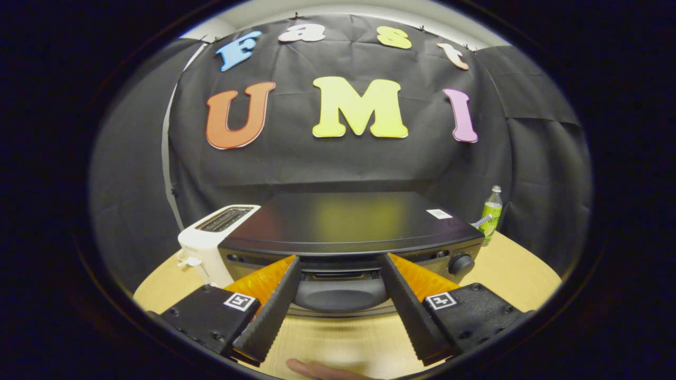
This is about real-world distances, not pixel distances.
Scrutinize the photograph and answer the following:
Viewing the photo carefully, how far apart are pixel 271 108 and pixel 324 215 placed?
524 mm

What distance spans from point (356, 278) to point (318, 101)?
0.617 meters

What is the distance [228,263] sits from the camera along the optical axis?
152 mm

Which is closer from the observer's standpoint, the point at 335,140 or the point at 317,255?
the point at 317,255

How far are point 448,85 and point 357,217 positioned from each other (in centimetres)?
84.0

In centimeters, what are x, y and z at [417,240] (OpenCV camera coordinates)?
(8.1, 5.3, 16.7)

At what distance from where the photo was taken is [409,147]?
55.6cm

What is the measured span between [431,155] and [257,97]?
0.705 meters

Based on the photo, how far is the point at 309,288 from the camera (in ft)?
0.385

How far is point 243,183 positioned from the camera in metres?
0.530

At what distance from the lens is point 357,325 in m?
0.205

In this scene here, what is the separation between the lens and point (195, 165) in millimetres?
499

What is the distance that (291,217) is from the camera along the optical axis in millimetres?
236

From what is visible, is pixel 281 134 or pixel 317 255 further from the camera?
pixel 281 134

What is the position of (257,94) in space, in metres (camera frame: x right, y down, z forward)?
(-0.324, -0.454, 0.489)

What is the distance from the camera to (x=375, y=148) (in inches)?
21.74

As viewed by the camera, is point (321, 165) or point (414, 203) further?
point (321, 165)

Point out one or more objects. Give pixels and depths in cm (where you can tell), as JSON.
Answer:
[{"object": "white slot toaster", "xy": [211, 243], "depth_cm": 19.7}, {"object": "green bottle", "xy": [495, 212]}, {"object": "wooden table", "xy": [523, 274]}, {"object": "round knob", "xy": [460, 264], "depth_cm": 15.8}, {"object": "black toaster oven", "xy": [348, 222], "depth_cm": 21.9}]
